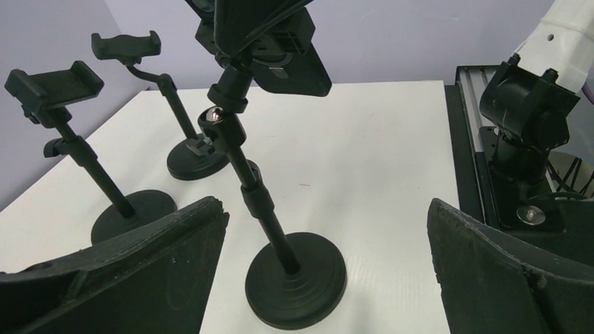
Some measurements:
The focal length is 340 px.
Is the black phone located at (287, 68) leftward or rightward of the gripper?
left
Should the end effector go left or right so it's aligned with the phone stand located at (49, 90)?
left
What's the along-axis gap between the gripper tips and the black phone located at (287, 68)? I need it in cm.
11.9
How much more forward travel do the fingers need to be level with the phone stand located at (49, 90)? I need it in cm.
18.1
